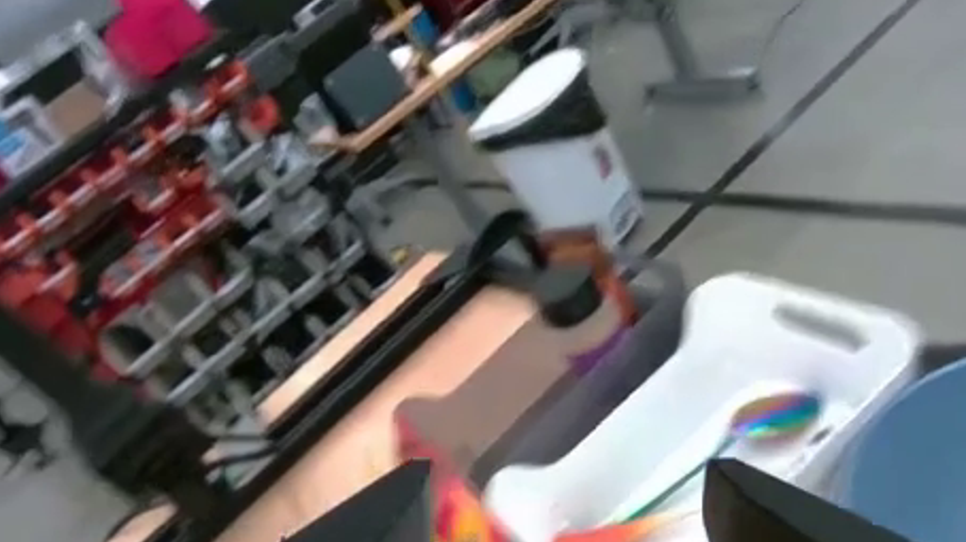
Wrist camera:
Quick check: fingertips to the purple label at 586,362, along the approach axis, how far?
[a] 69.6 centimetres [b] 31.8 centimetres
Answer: b
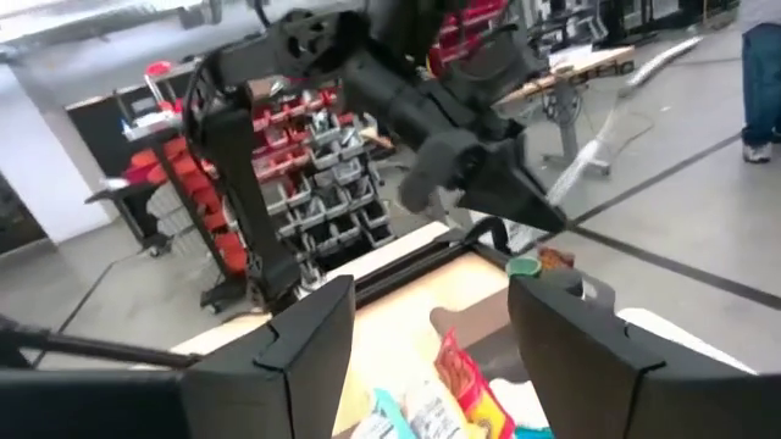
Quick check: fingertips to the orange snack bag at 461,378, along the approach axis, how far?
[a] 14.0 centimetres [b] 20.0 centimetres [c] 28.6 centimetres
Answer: b
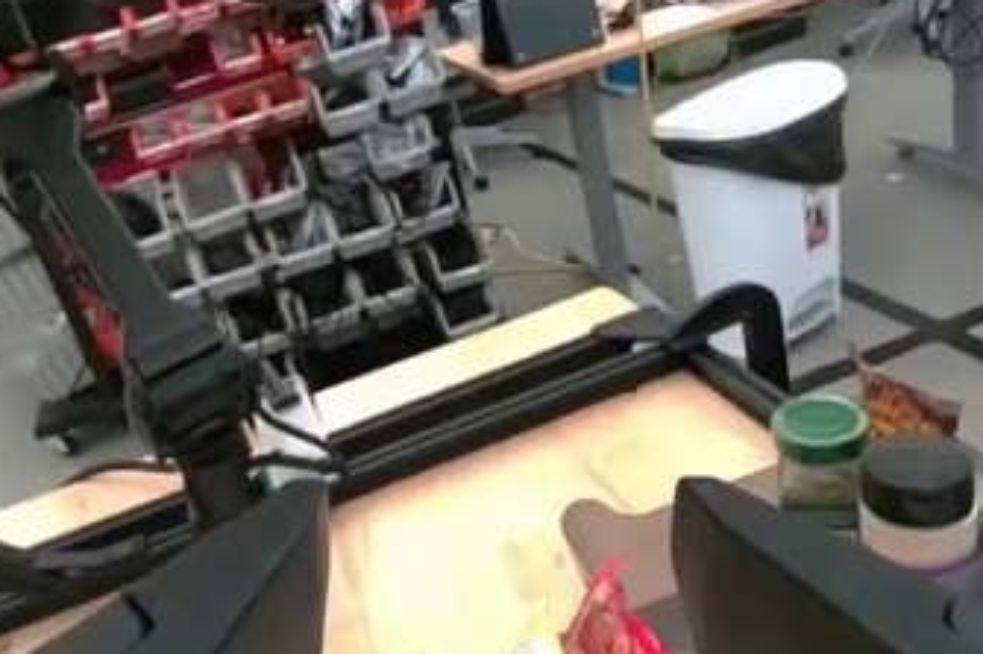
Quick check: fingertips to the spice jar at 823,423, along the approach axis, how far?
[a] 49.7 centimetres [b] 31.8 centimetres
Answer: b
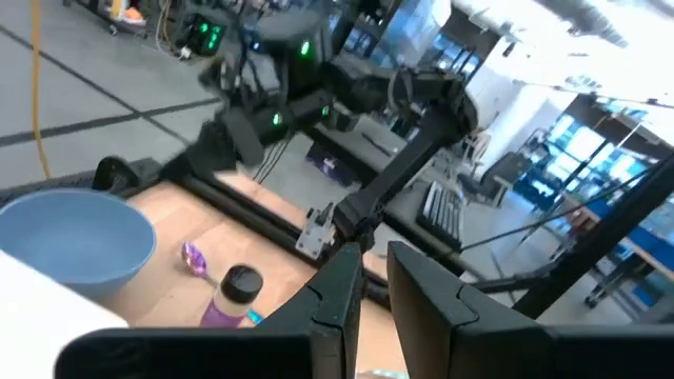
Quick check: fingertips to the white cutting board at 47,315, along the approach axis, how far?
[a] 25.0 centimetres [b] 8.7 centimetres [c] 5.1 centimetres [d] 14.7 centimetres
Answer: d
